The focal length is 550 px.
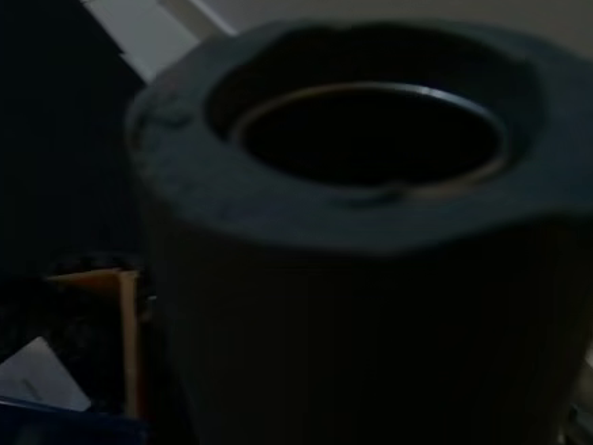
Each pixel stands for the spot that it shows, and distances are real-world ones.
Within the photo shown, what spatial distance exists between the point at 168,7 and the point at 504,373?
135.9 cm

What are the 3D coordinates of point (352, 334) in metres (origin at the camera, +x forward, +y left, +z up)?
(0.063, -0.006, -0.013)

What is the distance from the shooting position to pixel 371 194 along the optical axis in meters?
0.07

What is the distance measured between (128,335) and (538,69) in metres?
0.60

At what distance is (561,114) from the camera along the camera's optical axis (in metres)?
0.07

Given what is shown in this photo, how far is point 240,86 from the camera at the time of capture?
0.09 metres

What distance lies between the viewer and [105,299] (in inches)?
26.95

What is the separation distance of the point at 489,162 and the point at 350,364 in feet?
0.11

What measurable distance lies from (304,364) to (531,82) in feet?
0.17

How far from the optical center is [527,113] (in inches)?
3.08

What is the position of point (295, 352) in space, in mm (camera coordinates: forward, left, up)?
(65, 0, -15)

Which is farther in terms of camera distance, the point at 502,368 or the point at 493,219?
the point at 502,368

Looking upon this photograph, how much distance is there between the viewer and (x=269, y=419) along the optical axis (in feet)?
0.24

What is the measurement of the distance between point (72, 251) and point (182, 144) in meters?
0.88

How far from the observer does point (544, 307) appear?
0.291 feet

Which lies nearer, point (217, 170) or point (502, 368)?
point (217, 170)

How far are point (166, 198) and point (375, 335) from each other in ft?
0.09

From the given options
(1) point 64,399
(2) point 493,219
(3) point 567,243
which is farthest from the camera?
(1) point 64,399

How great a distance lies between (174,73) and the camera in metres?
0.08

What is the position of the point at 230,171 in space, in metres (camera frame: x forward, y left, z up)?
(0.065, 0.008, 0.006)

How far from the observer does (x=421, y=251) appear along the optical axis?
62mm

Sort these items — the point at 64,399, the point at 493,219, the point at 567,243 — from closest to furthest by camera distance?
1. the point at 493,219
2. the point at 567,243
3. the point at 64,399
